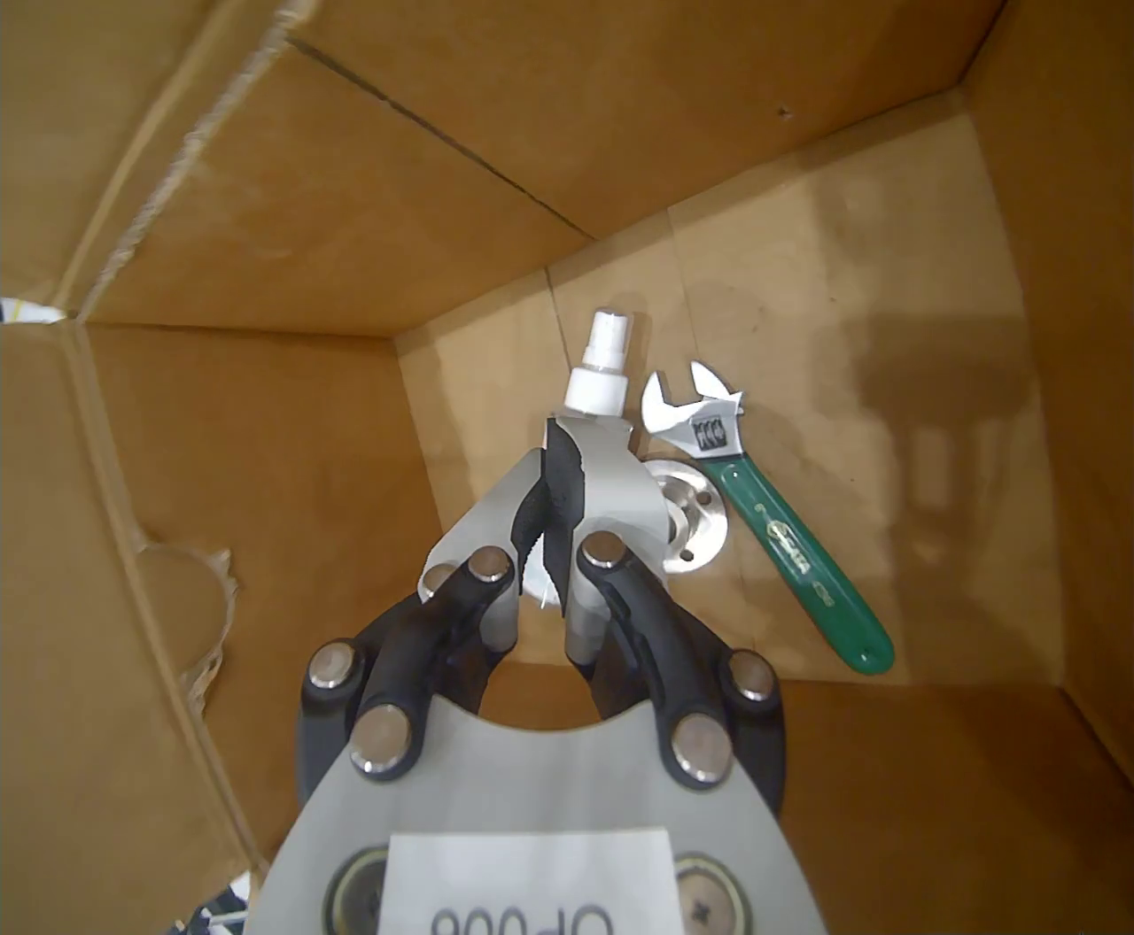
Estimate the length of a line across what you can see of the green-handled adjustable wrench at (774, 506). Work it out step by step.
Actual span: about 12.4 cm
Opposite edges: (687, 404), (891, 643)
Span in pixels = sqrt((891 - 687)^2 + (643 - 404)^2) = 314 px
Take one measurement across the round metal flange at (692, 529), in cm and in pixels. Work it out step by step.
Actual span: about 4.9 cm
Opposite edges: (680, 461), (700, 567)
Span in pixels = sqrt((700 - 680)^2 + (567 - 461)^2) = 108 px
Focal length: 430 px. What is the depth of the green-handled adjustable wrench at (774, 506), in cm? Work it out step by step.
Depth = focal length * actual span / span in pixels = 430 * 12.4 / 314 = 17.0 cm
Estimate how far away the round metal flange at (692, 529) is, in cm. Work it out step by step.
Depth = focal length * actual span / span in pixels = 430 * 4.9 / 108 = 19.5 cm
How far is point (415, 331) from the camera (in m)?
0.252
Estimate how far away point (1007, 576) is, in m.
0.141
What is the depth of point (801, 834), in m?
0.125
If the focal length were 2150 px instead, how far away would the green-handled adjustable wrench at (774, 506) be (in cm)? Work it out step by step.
Depth = focal length * actual span / span in pixels = 2150 * 12.4 / 314 = 84.9 cm
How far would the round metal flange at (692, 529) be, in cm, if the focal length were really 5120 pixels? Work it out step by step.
Depth = focal length * actual span / span in pixels = 5120 * 4.9 / 108 = 232.3 cm
